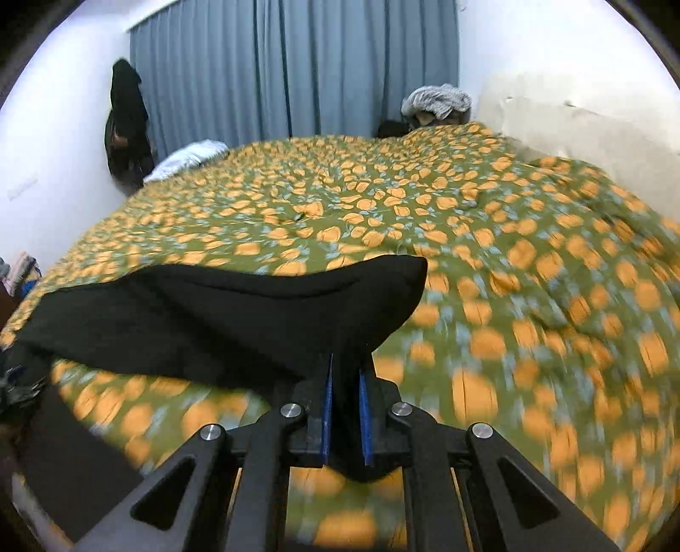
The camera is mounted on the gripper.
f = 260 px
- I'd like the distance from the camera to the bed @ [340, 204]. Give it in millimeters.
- It's about 545 mm away.
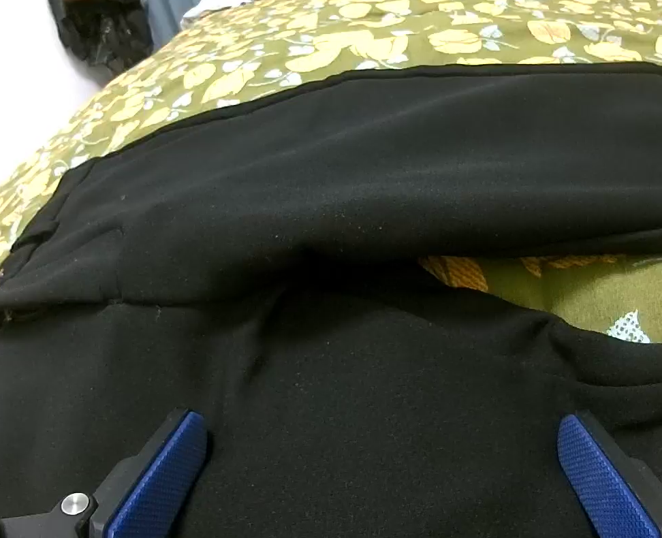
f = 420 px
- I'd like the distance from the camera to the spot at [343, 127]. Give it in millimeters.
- It's about 214 mm away.
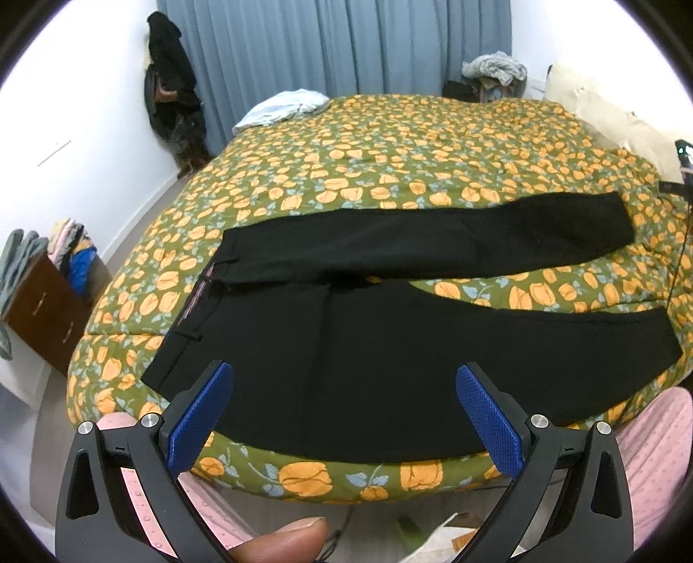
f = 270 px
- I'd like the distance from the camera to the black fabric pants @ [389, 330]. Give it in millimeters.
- It's about 314 mm away.
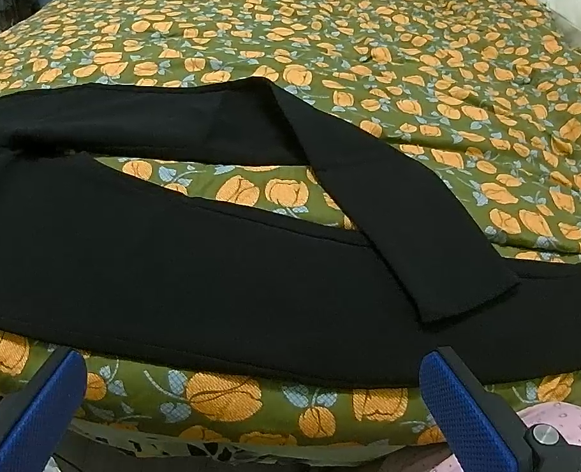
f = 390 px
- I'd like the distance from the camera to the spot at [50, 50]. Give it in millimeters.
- It's about 663 mm away.
